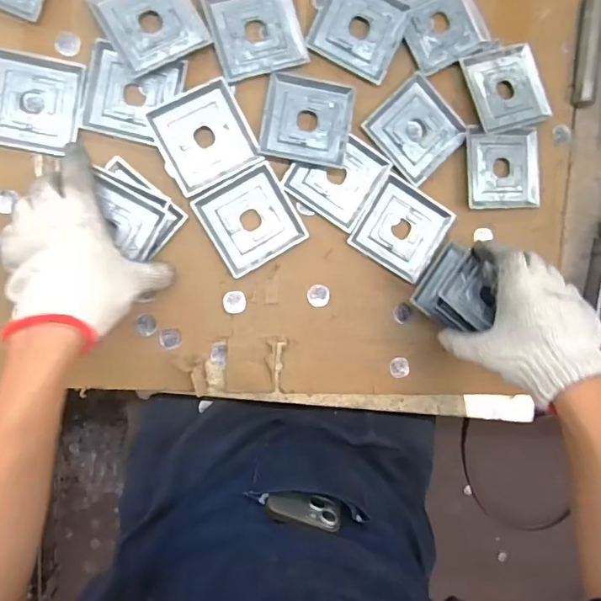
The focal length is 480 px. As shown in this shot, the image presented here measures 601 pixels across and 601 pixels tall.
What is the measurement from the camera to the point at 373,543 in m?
0.455

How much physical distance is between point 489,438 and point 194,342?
3.351 feet

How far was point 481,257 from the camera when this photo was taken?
0.494 metres

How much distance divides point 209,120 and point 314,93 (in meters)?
0.114

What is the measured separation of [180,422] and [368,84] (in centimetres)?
42.1

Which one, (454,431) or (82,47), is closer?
(82,47)

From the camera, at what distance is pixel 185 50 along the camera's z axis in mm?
485

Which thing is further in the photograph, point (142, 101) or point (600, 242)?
point (600, 242)

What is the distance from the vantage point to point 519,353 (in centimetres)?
42.2

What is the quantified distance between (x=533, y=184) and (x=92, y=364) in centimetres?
51.8

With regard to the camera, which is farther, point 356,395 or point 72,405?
point 72,405

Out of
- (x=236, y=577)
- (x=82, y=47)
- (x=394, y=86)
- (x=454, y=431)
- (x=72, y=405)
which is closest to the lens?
(x=236, y=577)

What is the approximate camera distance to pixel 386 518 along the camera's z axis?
51.8 cm

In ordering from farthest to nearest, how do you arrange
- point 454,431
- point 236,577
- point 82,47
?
point 454,431, point 82,47, point 236,577

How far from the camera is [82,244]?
40.3 cm

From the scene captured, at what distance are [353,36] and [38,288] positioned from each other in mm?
400

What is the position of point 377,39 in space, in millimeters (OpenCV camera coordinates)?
(82, -277, 514)

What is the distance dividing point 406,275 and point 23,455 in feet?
1.285

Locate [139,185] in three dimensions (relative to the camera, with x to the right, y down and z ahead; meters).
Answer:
(-0.162, -0.115, 0.486)

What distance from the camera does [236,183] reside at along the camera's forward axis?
502 mm

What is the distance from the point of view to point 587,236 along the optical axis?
1.890 feet

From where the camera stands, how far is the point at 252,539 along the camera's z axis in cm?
36.4

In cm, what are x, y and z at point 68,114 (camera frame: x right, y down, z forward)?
(-22.8, -18.3, 47.7)
